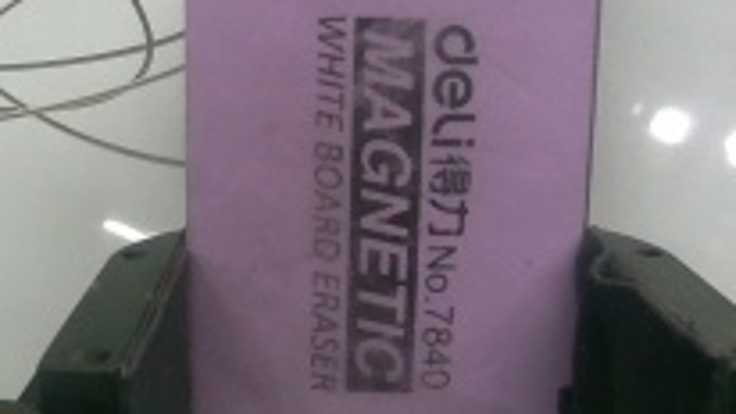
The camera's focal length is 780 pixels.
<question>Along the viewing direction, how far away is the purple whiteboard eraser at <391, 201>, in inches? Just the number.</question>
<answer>3.7</answer>
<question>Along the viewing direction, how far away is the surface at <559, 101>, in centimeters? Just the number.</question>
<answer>9.2</answer>
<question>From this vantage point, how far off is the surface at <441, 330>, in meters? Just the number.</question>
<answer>0.095</answer>
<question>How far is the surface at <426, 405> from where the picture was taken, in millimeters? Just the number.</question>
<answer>96</answer>
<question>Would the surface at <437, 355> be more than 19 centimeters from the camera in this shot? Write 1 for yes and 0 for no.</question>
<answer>0</answer>
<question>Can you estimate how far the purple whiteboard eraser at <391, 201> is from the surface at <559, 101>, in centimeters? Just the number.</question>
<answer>2.3</answer>
